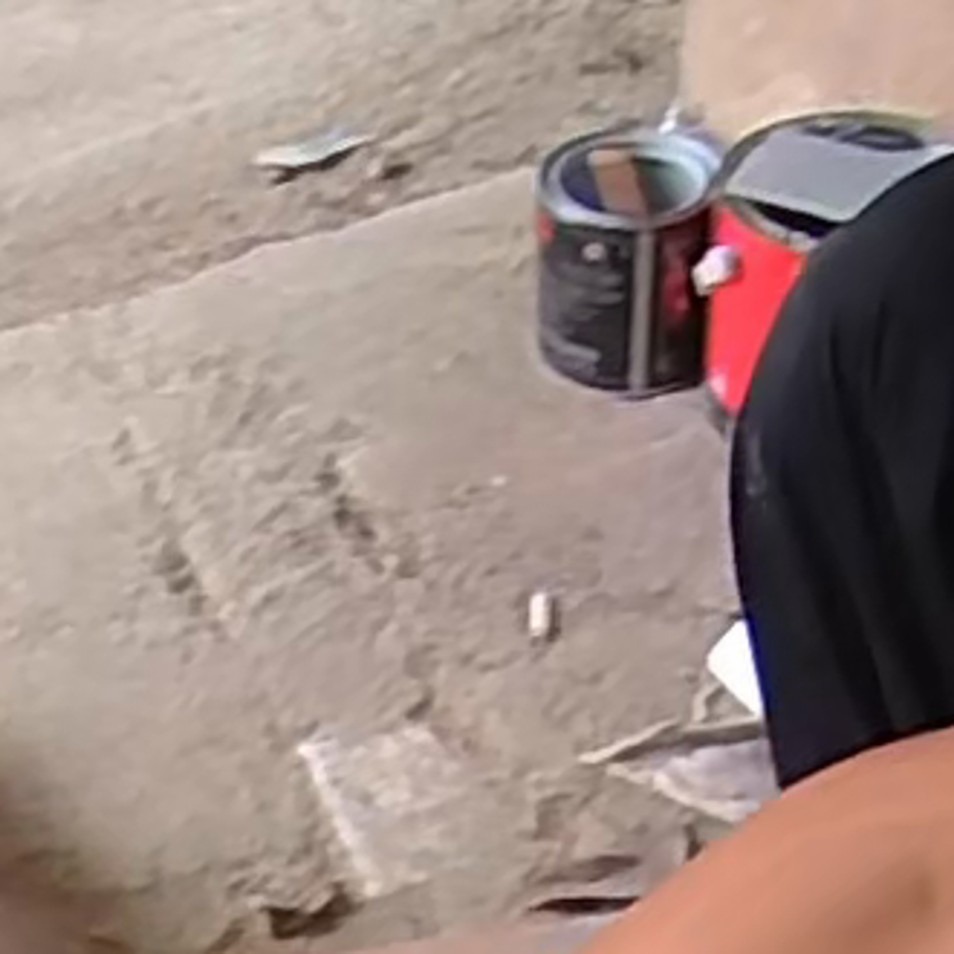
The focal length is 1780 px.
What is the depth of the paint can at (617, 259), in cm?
111.5
